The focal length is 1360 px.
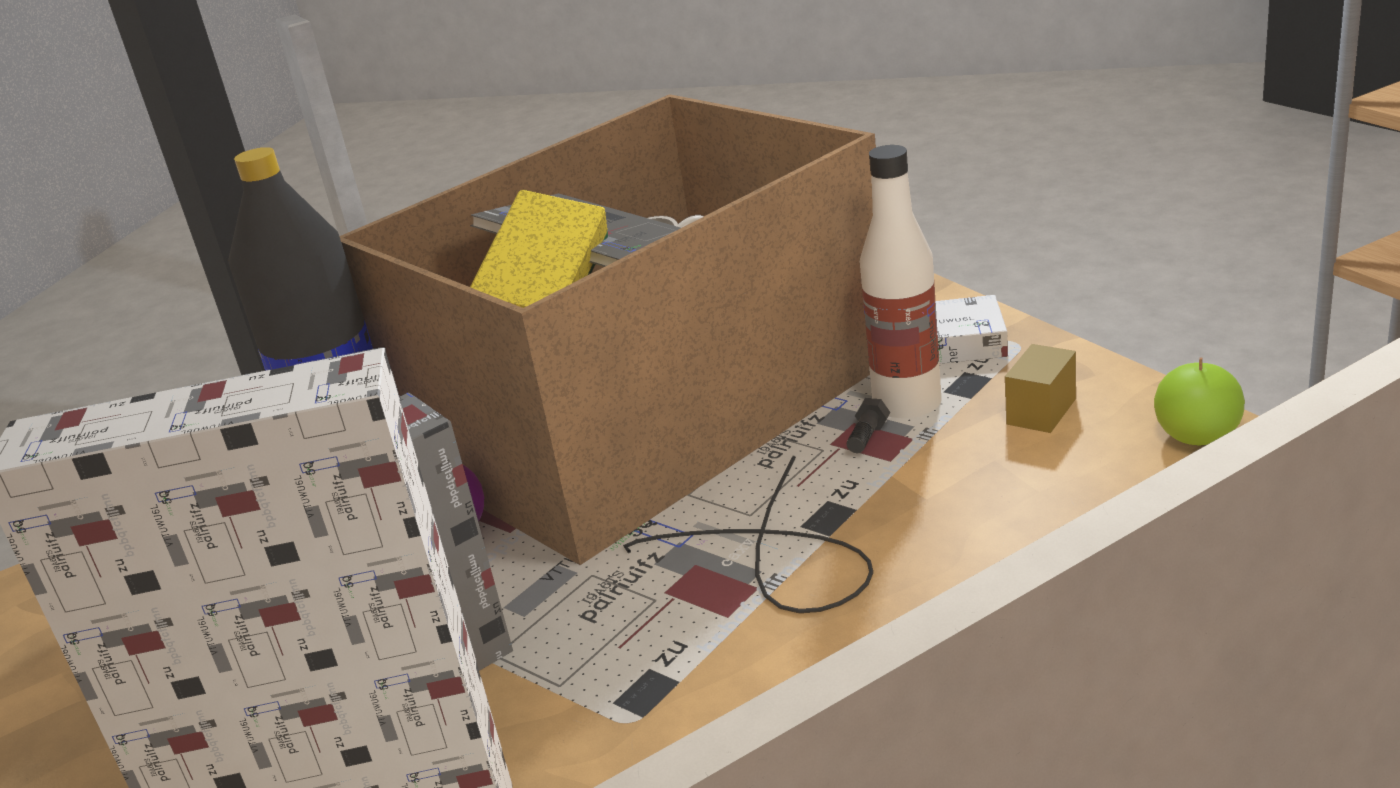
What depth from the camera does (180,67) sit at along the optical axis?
2.18 metres

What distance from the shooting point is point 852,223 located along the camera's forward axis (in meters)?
1.17

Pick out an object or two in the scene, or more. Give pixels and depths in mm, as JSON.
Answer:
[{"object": "bolt", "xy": [867, 423], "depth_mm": 1138}, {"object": "block", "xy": [1040, 388], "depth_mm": 1104}]

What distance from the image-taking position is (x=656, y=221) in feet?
3.87

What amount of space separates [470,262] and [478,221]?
9.1 cm

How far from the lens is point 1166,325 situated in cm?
266.8

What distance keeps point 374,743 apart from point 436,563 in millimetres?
115

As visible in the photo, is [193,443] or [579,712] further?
[579,712]

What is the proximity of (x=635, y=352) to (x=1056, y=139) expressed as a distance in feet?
9.24

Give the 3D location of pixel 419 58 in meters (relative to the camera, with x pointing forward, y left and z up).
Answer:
(4.676, 0.963, 1.152)

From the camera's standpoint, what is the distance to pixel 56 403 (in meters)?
3.07

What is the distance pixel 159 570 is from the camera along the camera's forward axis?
2.254 feet

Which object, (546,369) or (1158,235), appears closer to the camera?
(546,369)

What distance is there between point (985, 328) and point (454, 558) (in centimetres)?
55.5

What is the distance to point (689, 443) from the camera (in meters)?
1.10

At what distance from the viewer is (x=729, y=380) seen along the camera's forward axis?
1114 mm

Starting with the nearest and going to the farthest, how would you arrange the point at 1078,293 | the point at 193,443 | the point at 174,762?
the point at 193,443 → the point at 174,762 → the point at 1078,293

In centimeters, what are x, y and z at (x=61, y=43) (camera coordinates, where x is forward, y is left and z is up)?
(372.0, 174.3, 95.7)
